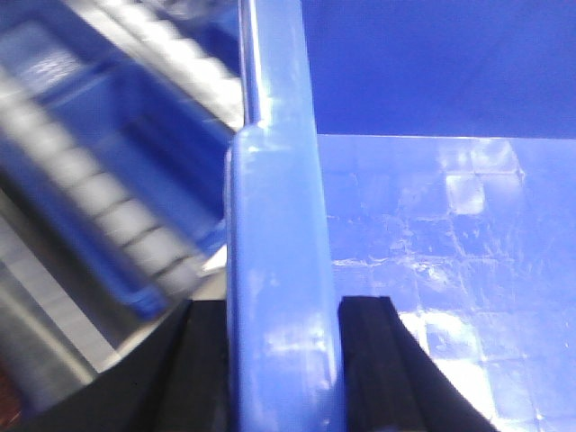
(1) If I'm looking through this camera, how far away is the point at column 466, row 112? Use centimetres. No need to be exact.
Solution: 29
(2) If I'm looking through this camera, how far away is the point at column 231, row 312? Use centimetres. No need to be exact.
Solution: 9
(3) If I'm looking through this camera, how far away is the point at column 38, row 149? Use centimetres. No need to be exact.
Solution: 42
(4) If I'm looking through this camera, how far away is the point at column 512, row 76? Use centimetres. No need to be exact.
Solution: 29
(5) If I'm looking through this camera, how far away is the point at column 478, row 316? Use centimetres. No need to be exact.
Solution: 29
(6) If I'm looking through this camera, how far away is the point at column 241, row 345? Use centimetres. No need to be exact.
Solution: 8
